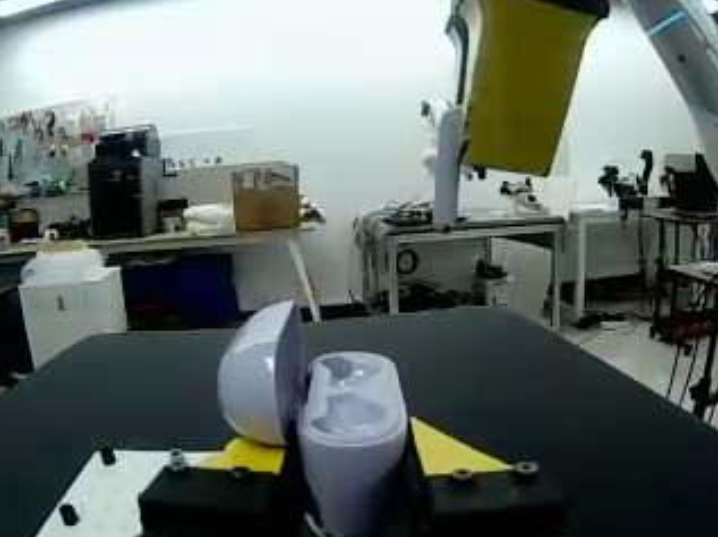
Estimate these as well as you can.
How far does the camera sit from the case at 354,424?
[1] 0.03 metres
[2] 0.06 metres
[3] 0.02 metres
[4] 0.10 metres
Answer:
[4]
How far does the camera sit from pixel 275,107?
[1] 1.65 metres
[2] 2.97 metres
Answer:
[2]
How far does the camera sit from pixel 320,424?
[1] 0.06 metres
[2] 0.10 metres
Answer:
[2]
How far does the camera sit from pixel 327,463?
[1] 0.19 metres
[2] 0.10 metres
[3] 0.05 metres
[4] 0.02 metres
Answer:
[2]
